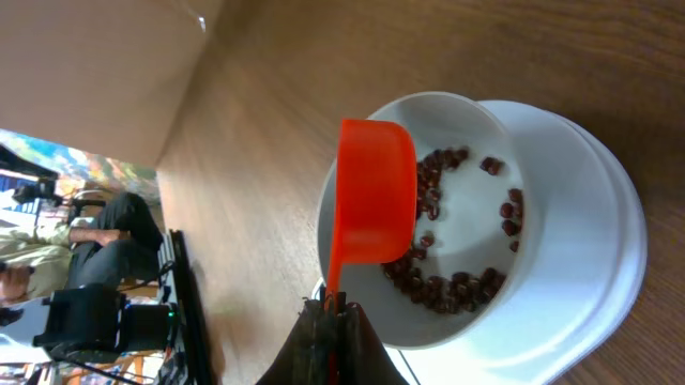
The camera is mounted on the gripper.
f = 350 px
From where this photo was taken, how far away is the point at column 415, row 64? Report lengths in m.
Estimated at 0.300 m.

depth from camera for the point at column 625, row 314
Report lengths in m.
It's 0.153 m away.

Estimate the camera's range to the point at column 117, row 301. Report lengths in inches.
It's about 17.8 in away.

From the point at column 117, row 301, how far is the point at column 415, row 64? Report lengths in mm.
About 464 mm apart.

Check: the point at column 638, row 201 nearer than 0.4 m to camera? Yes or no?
yes

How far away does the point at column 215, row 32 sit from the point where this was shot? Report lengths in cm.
The point at column 215, row 32 sits about 79.3 cm away.

